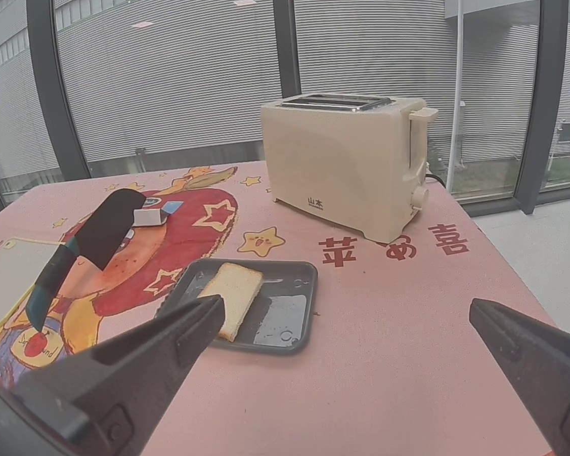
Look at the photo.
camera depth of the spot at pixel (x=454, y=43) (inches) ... 34.9
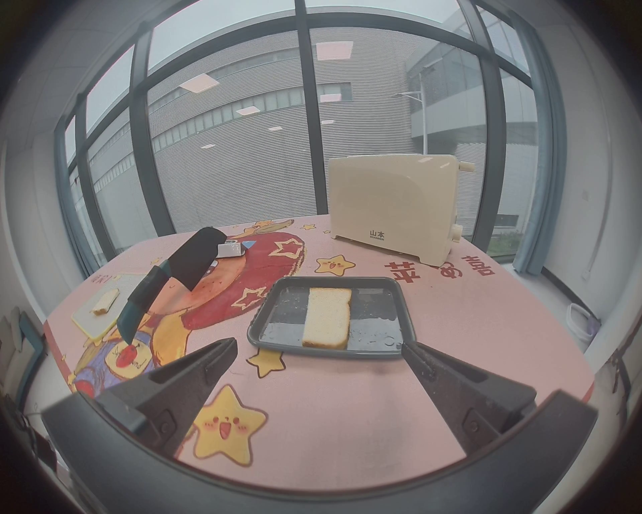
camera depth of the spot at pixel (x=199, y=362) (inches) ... 2.4
